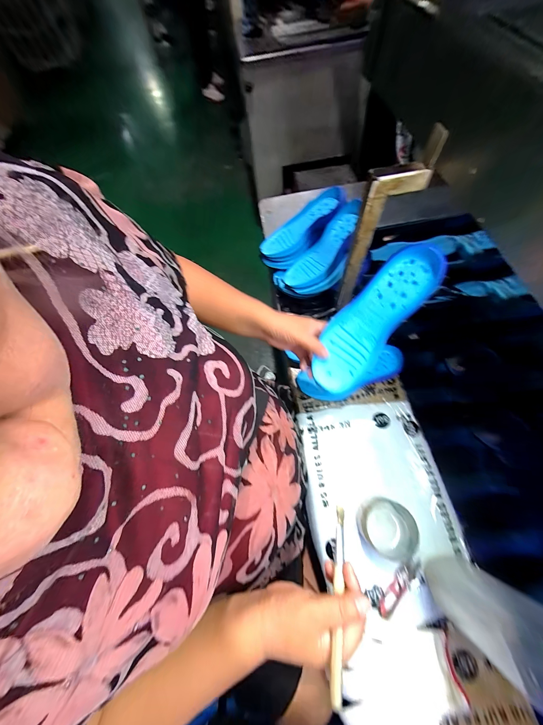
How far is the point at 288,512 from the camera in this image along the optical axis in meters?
0.329

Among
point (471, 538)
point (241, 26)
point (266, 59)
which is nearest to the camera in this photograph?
point (471, 538)

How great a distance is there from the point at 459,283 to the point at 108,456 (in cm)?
89.9

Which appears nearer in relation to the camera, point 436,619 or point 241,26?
point 436,619

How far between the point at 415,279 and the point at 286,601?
414mm

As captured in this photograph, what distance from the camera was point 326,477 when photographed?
46.0cm

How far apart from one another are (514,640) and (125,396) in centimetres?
45.8

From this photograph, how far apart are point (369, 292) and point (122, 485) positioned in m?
0.363

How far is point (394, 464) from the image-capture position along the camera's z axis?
45.9 cm

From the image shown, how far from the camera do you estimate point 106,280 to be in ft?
0.555

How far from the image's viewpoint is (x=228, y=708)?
51.3 cm

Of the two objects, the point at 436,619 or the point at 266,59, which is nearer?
the point at 436,619

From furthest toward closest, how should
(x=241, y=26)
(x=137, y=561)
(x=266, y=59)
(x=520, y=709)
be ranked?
(x=241, y=26) > (x=266, y=59) > (x=520, y=709) > (x=137, y=561)

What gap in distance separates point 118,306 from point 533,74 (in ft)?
1.302

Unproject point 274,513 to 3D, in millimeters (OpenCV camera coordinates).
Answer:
(4, 196, 304)

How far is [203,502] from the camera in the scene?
0.205m

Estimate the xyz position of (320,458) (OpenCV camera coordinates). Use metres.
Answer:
(0.099, 0.194, 0.475)

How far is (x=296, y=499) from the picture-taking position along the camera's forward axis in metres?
0.346

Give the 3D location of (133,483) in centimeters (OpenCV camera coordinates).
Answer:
(-10.1, 8.8, 17.1)

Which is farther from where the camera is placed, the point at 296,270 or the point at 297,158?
the point at 297,158

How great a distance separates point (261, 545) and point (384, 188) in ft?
1.644

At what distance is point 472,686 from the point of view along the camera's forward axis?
0.341m

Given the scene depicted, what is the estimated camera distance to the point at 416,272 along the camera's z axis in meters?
0.325
